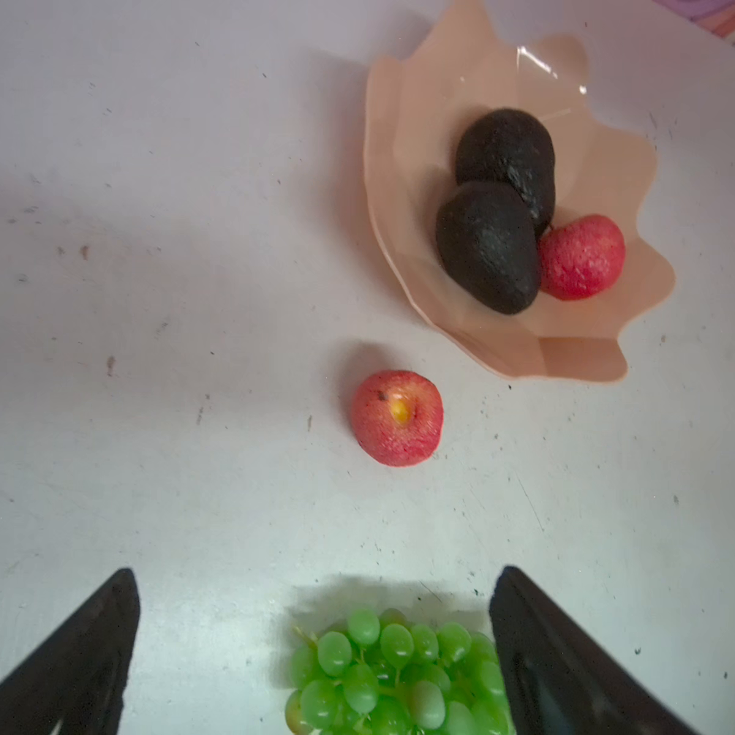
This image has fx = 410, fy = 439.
(1) What's the red apple located at (395, 414)'s width? Tell me briefly.
Solution: Close to 0.053 m.
(2) Please compare the fruit bowl located at (465, 75) and the red apple located at (395, 414) and say which is nearer to the camera. Answer in a sentence.
Solution: Pretty sure it's the red apple.
(3) Estimate how far the red apple located at (395, 414) lies from the fruit bowl located at (465, 75) in the physical scene. Tell me briefly.
Solution: Approximately 0.244 m.
